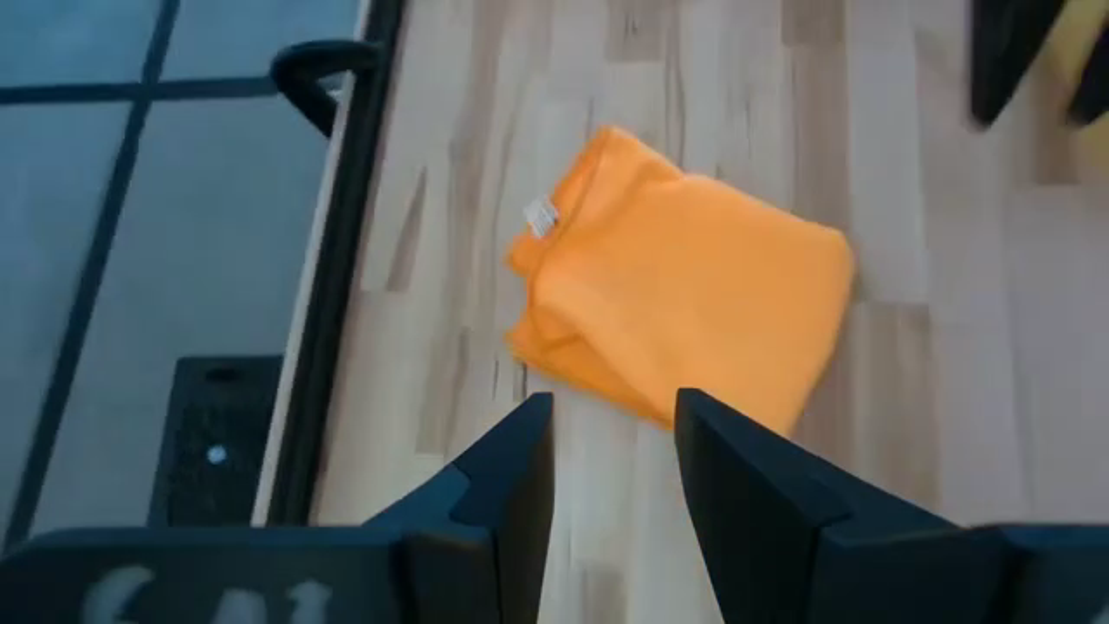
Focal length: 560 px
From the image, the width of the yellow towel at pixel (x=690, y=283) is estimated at 8.0 inches.
